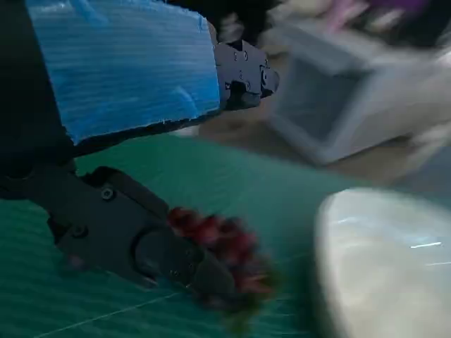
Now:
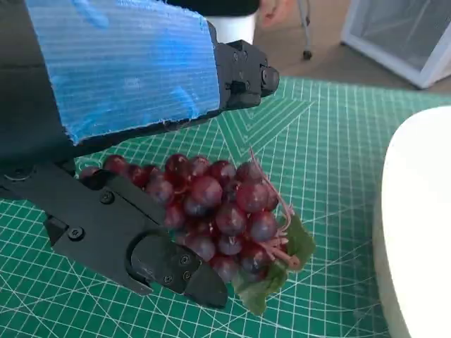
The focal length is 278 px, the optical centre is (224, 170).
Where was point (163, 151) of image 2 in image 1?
hidden
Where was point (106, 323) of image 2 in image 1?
out of view
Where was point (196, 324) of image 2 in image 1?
out of view
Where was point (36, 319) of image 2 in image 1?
out of view
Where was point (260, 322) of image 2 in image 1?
out of view
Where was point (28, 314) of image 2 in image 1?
out of view
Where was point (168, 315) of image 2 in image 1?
out of view
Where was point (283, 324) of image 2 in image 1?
out of view
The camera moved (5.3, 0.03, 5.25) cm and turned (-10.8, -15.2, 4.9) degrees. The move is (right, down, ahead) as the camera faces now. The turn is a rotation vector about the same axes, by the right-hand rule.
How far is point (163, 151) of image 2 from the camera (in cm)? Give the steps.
Same point in image 1: hidden, so can't triangulate
Depth by eye ≈ 25.6 cm
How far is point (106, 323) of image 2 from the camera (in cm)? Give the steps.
Same point in image 1: out of view, so can't triangulate
Depth by eye ≈ 16.5 cm
